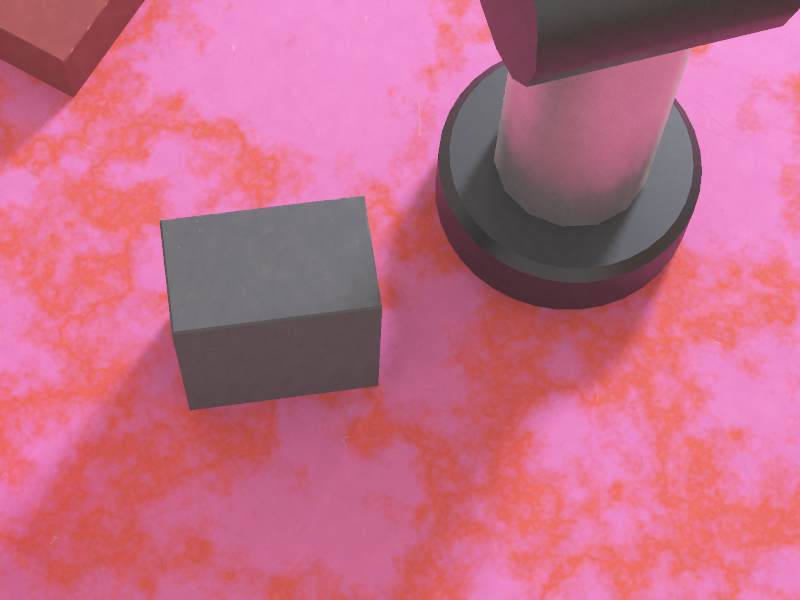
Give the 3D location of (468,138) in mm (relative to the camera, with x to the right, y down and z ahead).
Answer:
(26, -62, 702)

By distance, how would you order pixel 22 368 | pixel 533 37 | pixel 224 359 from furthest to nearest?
pixel 22 368
pixel 224 359
pixel 533 37

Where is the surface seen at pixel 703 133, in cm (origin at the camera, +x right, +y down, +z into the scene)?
(12.3, -6.8, 74.5)

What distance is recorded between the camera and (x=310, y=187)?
0.731m

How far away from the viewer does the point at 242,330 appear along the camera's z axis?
0.626 meters

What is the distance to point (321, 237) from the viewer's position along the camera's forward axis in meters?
0.635

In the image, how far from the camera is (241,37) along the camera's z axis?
75.6 centimetres

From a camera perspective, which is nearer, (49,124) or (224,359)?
(224,359)

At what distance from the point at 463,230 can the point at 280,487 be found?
118mm

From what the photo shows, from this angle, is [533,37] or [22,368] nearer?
[533,37]

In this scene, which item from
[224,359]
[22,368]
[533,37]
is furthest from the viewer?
[22,368]

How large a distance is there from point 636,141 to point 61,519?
0.251 meters

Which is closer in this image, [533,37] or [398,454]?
[533,37]

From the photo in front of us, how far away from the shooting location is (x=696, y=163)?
0.702m

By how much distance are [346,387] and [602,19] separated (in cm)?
21.5

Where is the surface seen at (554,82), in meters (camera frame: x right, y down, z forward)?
(0.050, -0.071, 0.599)

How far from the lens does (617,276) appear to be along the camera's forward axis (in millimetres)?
686

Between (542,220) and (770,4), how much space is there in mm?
164

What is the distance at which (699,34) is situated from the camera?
0.551 meters

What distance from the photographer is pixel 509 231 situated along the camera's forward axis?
688 mm

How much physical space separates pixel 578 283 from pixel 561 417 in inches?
2.06

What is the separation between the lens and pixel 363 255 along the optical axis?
2.077ft

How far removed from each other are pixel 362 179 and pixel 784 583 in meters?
0.226
